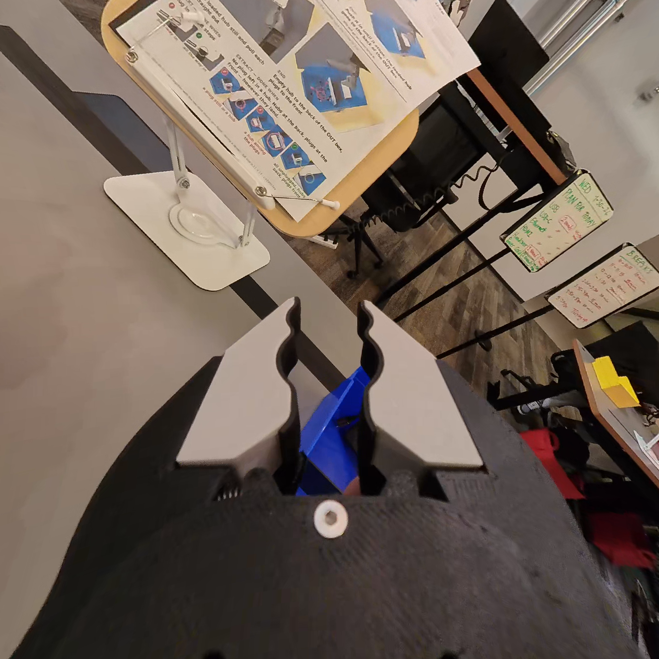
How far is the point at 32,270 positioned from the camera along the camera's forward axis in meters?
0.31

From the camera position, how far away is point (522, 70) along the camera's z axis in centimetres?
116.8

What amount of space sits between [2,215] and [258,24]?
36.7cm

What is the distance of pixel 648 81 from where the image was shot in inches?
104.83

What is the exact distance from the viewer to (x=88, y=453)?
0.872ft

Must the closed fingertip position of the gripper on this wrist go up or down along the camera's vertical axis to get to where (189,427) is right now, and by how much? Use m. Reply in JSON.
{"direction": "down", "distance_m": 0.039}

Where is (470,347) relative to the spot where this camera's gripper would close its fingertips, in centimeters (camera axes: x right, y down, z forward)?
(134.5, 18.4, 248.9)

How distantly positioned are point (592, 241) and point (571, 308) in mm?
3298

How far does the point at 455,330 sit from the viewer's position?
8.681 ft

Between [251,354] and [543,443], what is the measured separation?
2700 millimetres

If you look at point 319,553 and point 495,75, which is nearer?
point 319,553

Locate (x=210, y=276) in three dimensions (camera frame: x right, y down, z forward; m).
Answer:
(-0.186, -0.083, 0.432)

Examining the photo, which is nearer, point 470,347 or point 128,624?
point 128,624

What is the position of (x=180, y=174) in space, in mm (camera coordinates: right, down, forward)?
(-242, -252, 449)

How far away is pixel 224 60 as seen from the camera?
31.9 centimetres

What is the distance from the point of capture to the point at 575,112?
9.739ft

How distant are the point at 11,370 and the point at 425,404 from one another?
378 millimetres

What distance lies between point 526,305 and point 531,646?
5.27 m

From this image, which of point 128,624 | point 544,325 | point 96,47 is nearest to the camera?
point 128,624

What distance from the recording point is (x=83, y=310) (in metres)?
0.32

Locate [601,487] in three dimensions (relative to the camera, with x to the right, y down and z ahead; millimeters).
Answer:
(2175, 1264, 2211)

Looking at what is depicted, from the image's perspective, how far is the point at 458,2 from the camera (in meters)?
1.06

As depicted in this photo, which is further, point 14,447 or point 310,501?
point 14,447

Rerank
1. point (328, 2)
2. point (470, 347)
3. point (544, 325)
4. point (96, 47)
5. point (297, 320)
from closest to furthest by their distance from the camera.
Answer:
point (297, 320), point (328, 2), point (96, 47), point (470, 347), point (544, 325)

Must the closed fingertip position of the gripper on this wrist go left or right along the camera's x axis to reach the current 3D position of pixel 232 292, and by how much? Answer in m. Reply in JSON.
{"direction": "left", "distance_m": 0.157}

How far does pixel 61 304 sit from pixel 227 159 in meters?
0.25

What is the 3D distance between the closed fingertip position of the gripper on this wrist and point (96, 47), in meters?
0.78
